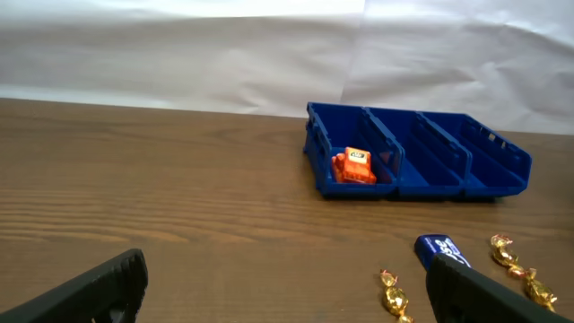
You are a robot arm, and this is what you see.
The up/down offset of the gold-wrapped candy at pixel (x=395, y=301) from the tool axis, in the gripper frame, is 0.160 m down.
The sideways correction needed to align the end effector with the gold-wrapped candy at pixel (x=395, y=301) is 0.099 m right.
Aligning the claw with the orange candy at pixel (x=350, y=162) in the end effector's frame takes 0.076 m right and 0.105 m down.
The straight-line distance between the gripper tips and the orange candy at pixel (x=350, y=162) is 0.318 m.
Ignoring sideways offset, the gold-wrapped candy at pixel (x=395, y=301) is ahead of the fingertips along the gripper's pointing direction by 0.118 m.
